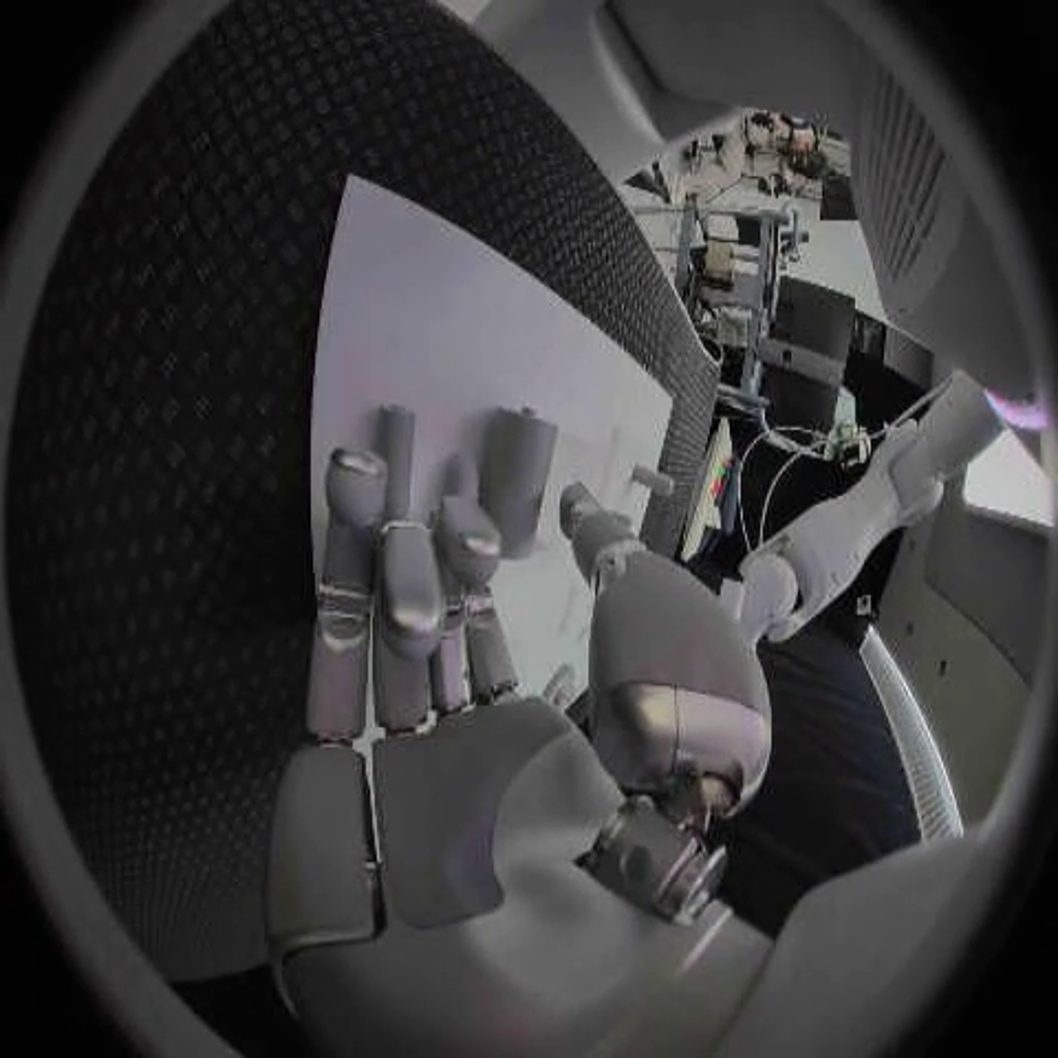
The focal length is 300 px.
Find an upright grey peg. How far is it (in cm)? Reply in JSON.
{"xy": [519, 472], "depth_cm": 14.2}
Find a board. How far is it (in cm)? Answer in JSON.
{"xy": [450, 331], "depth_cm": 11.7}
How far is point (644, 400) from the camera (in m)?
0.277
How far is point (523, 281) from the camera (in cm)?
13.4
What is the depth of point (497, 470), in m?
0.147
